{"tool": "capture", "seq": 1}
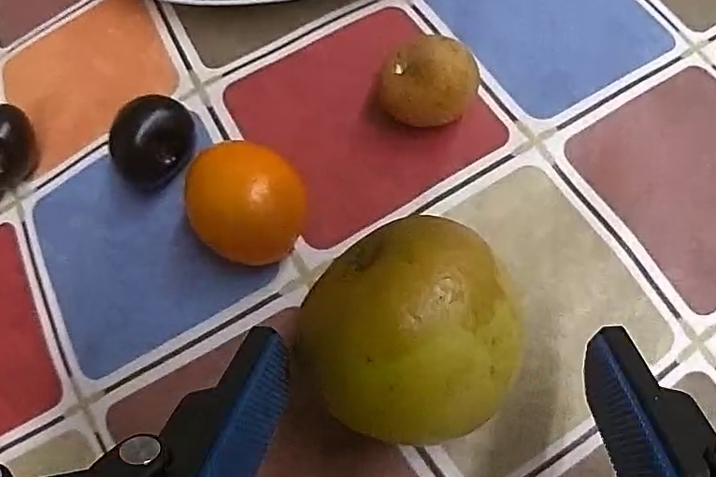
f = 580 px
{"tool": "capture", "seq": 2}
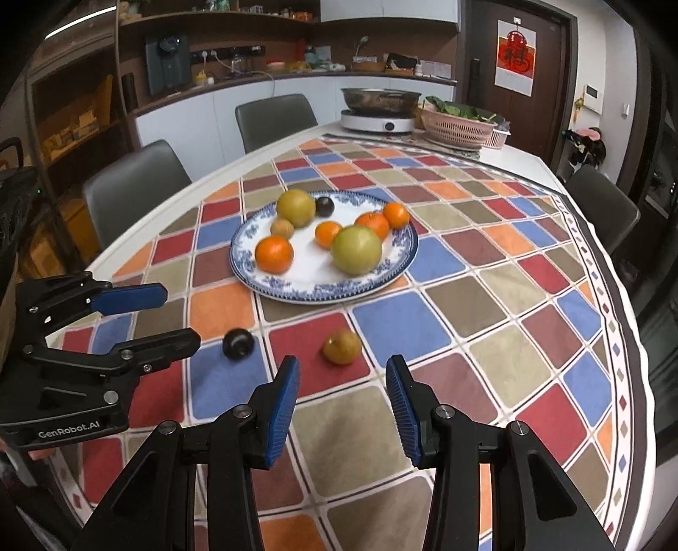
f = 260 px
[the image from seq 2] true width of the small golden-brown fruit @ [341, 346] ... 1 inch.
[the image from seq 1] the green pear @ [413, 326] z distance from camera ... 4 inches.
